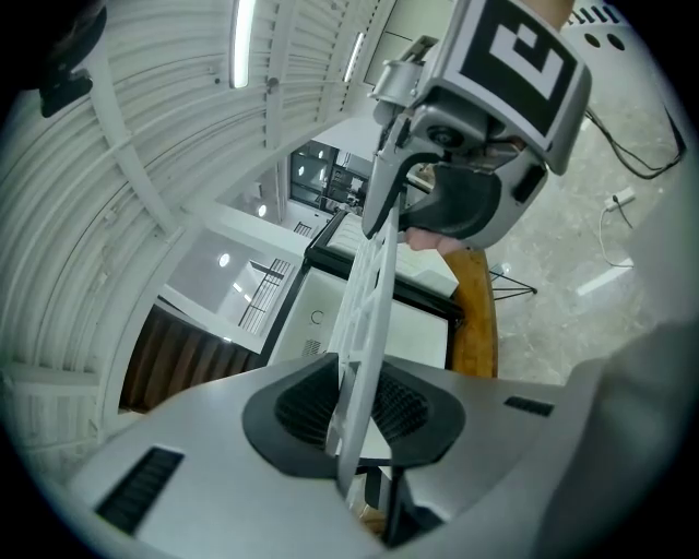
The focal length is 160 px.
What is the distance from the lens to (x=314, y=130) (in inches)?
107.69

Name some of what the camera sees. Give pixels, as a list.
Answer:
- shelf (367, 317)

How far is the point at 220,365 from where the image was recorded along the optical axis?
1.75 meters

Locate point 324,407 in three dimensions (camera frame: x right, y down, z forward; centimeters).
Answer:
(-1.5, 7.7, 8.2)

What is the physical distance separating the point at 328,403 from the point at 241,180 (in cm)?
242.2

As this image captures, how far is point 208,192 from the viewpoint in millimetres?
1370

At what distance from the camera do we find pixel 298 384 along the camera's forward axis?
64 mm

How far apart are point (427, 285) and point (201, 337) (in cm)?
249.2

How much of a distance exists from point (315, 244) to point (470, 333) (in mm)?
482

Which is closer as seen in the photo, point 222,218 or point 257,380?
point 257,380

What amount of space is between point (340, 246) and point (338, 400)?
0.36m

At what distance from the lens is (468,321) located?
0.41 m

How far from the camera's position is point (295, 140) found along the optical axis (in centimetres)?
234.1

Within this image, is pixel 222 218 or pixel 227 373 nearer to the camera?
pixel 222 218

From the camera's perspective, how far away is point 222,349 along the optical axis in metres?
1.82

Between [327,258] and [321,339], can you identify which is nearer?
[327,258]

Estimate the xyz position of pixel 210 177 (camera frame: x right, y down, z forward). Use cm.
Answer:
(-162.7, -117.0, 139.9)

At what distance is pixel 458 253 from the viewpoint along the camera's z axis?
56.0 centimetres
